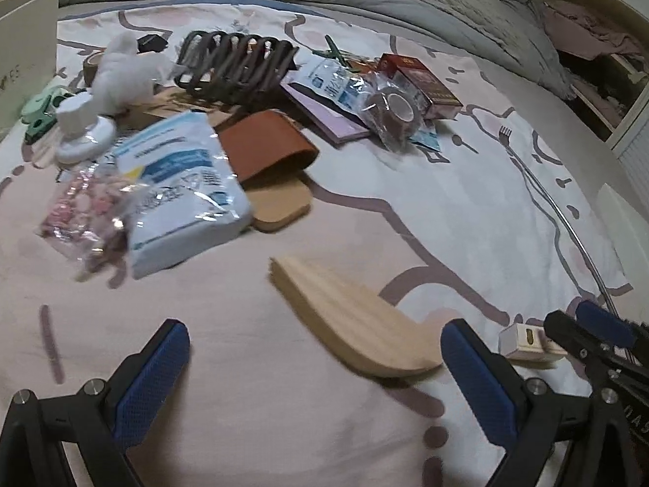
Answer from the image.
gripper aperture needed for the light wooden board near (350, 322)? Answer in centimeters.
3.4 cm
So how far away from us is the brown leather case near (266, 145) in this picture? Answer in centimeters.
16.5 cm
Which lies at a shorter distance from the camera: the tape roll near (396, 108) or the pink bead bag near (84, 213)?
The pink bead bag
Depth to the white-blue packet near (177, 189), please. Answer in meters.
0.143 m
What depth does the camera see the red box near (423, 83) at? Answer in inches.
10.3 in
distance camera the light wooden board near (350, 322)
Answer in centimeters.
12.4 cm
